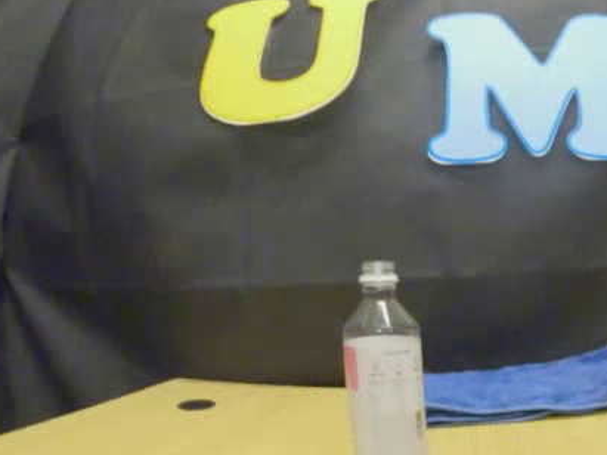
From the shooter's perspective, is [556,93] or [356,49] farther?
[356,49]

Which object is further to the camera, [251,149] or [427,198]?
[251,149]

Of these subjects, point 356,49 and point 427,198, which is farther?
point 356,49

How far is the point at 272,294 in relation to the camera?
2.536 feet

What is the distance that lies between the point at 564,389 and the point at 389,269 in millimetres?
331

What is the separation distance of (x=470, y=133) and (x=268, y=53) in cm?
43.1

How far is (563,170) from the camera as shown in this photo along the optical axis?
63.8 cm

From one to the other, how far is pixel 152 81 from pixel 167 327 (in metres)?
0.55

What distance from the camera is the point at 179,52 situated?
93.6cm

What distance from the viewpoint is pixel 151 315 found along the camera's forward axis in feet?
2.81

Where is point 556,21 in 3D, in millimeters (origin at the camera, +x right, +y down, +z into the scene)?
(412, -446, 695)

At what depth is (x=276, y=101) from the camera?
0.83m

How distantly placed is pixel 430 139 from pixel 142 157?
553 mm

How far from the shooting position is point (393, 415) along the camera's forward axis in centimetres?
34.9

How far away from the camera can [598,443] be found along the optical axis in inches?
14.18

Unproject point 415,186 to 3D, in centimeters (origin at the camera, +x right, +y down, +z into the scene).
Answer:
(17.1, -7.3, 71.5)

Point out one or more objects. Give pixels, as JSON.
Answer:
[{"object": "clear water bottle", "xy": [387, 378]}]

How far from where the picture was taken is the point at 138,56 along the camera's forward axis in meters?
0.97
